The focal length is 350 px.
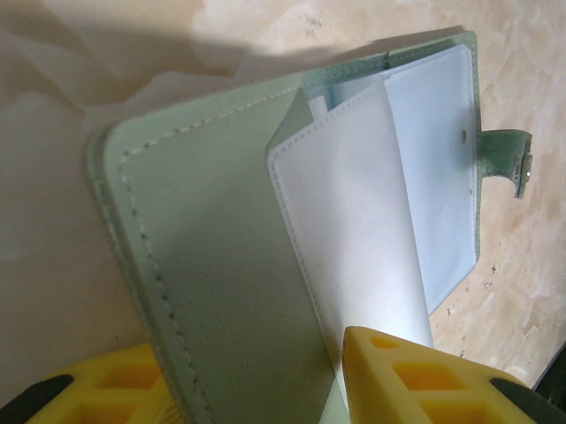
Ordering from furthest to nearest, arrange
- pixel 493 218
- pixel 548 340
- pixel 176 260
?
pixel 548 340, pixel 493 218, pixel 176 260

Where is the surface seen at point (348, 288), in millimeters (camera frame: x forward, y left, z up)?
(94, -19, -20)

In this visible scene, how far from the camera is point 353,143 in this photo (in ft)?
0.295

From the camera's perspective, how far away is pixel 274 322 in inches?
2.88

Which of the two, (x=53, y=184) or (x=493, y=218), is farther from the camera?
(x=493, y=218)

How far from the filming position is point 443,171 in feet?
0.433

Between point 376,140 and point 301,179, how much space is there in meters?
0.032

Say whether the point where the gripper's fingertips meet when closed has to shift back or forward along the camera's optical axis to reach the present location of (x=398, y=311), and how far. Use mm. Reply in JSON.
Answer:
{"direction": "forward", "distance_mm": 20}

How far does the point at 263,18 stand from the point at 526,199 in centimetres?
19.7

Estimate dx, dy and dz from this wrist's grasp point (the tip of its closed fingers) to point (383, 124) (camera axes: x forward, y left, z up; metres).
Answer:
(0.005, -0.029, 0.060)

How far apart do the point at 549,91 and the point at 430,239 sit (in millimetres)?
139

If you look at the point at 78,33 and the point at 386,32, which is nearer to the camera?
the point at 78,33

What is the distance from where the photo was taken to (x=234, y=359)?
0.065 meters

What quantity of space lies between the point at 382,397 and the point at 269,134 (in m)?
0.054

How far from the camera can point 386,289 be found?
0.108 metres

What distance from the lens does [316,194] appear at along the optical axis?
82 mm

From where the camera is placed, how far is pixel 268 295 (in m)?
0.072

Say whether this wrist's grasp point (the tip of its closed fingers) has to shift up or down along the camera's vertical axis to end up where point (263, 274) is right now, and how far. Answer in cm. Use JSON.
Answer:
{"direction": "up", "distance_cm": 2.2}

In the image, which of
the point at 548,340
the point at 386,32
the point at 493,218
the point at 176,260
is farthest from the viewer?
the point at 548,340

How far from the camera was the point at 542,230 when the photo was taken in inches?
9.05

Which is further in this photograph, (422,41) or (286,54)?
(422,41)

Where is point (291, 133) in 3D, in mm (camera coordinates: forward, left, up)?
(75, -3, 17)

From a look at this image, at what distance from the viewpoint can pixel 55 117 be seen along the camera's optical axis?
0.210ft

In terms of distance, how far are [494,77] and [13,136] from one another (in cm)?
18.2

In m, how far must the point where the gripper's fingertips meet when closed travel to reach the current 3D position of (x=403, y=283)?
0.047

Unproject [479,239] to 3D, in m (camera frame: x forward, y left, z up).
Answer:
(0.162, -0.095, -0.012)

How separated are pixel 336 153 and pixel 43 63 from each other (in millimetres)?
62
